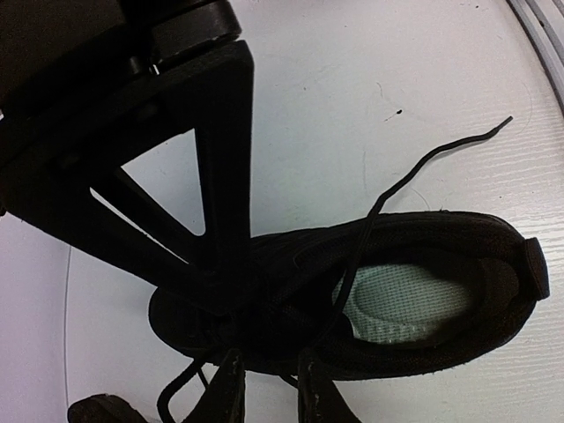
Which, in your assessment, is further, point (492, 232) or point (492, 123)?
point (492, 123)

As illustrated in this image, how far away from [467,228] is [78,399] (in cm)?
62.2

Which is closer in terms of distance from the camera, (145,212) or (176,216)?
(145,212)

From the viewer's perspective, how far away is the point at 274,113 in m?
0.287

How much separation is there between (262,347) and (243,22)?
394 mm

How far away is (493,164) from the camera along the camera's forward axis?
17.2cm

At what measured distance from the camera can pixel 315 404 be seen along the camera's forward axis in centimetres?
6.2

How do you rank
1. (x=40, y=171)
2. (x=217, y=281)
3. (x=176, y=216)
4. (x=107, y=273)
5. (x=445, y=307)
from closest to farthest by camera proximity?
(x=40, y=171) → (x=217, y=281) → (x=445, y=307) → (x=176, y=216) → (x=107, y=273)

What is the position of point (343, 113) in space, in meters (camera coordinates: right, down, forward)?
(0.059, -0.080, 0.246)

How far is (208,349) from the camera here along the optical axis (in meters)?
0.176

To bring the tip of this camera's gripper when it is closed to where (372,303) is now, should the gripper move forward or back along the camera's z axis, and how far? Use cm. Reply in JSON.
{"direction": "forward", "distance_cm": 6.1}

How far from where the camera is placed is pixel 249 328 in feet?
0.446

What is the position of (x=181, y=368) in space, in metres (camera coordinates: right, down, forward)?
(-0.096, 0.170, 0.272)

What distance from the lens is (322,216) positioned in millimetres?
234

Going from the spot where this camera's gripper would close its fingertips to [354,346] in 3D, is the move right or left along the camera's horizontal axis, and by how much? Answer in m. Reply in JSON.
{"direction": "right", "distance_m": 0.033}

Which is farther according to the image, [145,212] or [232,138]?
[145,212]

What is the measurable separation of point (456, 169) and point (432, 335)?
4.68 inches

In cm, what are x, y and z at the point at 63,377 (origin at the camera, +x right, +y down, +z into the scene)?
(-43.1, 35.1, 44.0)

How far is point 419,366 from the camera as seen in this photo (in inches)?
3.86

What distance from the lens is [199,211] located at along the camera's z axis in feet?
1.011

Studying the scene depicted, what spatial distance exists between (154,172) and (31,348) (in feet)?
1.497

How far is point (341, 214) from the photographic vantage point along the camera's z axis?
0.226 meters

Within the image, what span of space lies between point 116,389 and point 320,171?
39.4 centimetres

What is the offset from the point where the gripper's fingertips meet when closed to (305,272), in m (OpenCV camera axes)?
(0.012, -0.025, 0.027)

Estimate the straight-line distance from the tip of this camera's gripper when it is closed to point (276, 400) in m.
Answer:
0.161

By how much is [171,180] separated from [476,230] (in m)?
0.326

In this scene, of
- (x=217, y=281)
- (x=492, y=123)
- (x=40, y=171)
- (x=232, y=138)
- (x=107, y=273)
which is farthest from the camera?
(x=107, y=273)
